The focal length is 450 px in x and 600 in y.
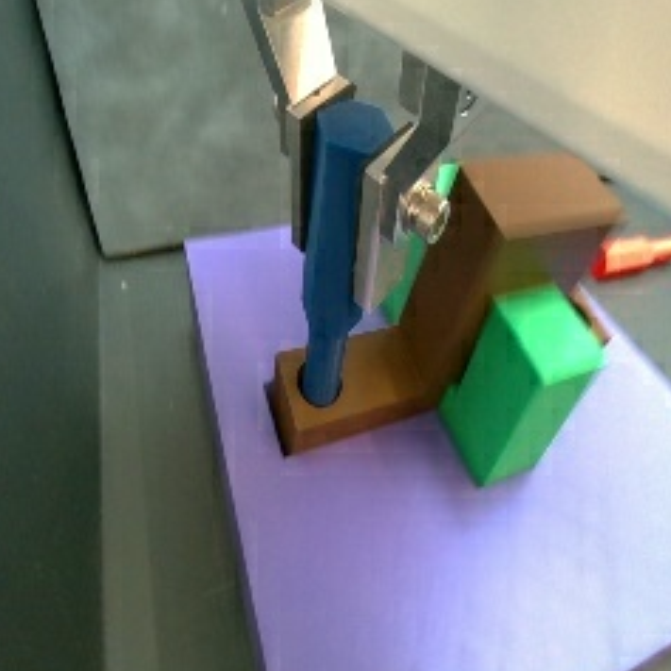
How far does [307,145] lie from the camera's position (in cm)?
12.8

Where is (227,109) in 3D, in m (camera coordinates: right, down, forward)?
(-0.088, -0.138, 0.358)

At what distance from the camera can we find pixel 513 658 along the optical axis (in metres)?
0.15

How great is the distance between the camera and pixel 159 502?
0.23m

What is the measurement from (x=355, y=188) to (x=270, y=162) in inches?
10.41

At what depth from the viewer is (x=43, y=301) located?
0.745 ft

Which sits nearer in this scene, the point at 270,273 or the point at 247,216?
the point at 270,273

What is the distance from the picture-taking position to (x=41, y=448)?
0.18 meters

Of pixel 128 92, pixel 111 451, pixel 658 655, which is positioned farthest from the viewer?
pixel 128 92

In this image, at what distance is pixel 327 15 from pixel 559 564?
363 millimetres

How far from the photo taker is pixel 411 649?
5.81 inches

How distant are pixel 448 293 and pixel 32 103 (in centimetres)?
29.1

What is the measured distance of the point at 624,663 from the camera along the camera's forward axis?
0.15 m

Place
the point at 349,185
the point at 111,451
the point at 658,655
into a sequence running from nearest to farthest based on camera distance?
the point at 349,185 → the point at 658,655 → the point at 111,451

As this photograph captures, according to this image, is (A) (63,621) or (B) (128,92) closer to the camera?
(A) (63,621)

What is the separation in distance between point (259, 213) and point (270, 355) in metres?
0.17

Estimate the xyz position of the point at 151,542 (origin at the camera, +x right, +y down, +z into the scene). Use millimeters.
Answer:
(-90, 76, 212)

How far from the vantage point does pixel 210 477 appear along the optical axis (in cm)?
23.8

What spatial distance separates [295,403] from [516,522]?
9.7 centimetres

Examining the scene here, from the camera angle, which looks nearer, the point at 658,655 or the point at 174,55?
the point at 658,655

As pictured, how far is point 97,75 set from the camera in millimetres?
325

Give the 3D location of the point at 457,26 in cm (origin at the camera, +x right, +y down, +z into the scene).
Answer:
(1.9, -3.6, 7.0)
